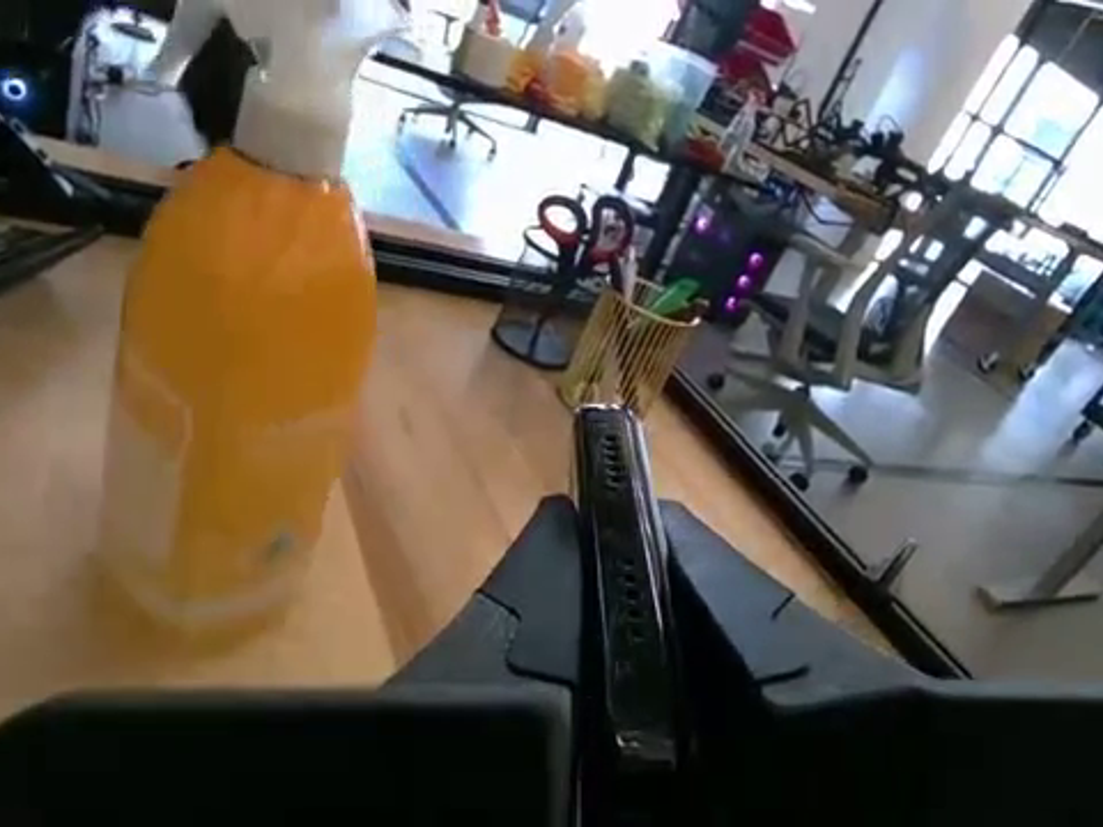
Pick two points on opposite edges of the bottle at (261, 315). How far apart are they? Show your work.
Physical size: about 8.1 cm
Edges: (122, 301), (373, 327)
Size in pixels = sqrt((373 - 122)^2 + (327 - 301)^2) = 252 px
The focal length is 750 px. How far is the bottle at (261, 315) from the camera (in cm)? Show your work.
Distance from the camera = focal length * physical size / size in pixels = 750 * 8.1 / 252 = 24.1 cm
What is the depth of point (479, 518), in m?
0.449
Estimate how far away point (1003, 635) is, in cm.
237.4
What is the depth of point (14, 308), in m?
0.453
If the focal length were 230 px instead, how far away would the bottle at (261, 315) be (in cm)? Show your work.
Distance from the camera = focal length * physical size / size in pixels = 230 * 8.1 / 252 = 7.4 cm
